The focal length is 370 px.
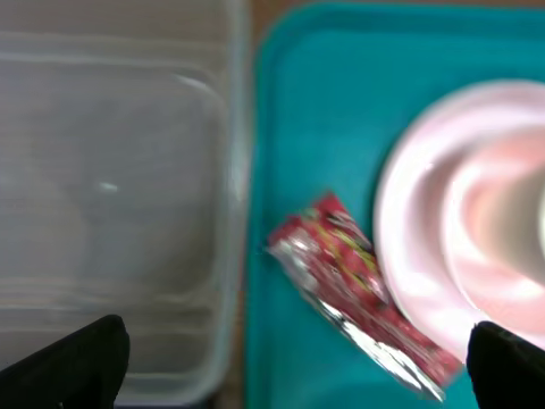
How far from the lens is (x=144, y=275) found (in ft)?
0.827

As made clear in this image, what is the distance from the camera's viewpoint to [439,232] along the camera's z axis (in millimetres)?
236

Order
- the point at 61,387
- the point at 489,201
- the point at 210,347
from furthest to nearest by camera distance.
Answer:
the point at 210,347, the point at 489,201, the point at 61,387

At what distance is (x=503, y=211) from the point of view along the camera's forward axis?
0.630 ft

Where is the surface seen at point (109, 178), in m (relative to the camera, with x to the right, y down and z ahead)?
(-0.109, -0.017, 0.256)

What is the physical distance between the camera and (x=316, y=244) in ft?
0.748

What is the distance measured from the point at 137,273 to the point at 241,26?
0.183 meters

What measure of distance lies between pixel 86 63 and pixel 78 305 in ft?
0.537

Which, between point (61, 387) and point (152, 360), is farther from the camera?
point (152, 360)

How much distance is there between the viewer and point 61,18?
0.863 feet

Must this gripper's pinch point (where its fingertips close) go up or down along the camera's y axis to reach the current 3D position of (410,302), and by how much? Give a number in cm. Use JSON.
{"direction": "down", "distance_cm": 2.7}

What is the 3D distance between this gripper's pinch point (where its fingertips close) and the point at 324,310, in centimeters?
13.2

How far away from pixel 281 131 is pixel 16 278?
0.661ft

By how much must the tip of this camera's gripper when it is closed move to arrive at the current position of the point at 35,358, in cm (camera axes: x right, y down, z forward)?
(-5.0, -0.5, -2.3)

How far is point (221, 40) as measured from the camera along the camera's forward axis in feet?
0.846

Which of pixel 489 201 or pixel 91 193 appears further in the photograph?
pixel 91 193

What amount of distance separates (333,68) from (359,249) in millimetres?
126

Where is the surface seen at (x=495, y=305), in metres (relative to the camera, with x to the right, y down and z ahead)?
(0.146, 0.066, 0.230)

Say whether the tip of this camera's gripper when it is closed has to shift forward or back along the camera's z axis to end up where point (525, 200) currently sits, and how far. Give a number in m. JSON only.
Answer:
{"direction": "forward", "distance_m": 0.075}

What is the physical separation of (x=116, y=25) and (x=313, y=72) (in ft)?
0.459

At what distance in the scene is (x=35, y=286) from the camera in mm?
255

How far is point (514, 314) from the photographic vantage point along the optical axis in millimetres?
226

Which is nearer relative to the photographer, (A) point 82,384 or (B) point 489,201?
(A) point 82,384

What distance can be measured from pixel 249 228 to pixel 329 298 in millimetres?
67

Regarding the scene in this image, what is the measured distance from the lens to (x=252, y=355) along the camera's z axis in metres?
0.232

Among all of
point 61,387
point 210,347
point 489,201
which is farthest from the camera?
point 210,347

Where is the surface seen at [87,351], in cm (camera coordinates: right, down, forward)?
(-3.9, 3.1, 8.1)
